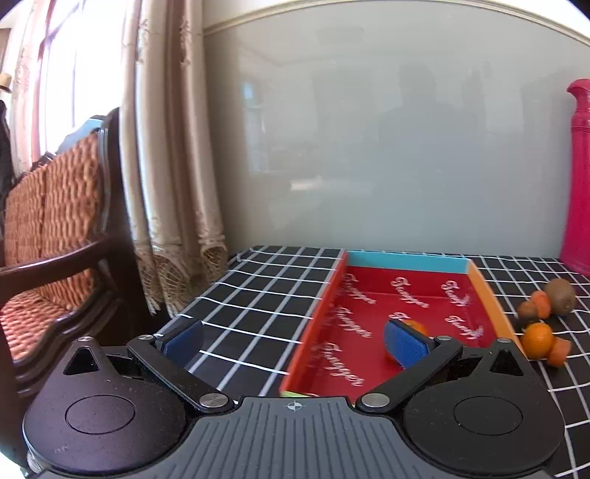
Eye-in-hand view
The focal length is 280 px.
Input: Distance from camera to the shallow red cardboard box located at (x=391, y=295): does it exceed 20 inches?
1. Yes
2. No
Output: 2.
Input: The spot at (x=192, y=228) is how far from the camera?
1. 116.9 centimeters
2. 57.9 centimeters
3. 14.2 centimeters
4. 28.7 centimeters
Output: 2.
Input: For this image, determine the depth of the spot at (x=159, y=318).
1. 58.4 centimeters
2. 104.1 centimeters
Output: 1.
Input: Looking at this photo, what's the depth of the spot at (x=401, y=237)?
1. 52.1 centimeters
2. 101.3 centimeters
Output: 1.
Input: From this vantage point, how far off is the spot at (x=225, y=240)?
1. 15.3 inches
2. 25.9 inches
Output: 2.
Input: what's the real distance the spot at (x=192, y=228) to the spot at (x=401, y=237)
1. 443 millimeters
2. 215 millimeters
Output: 1.
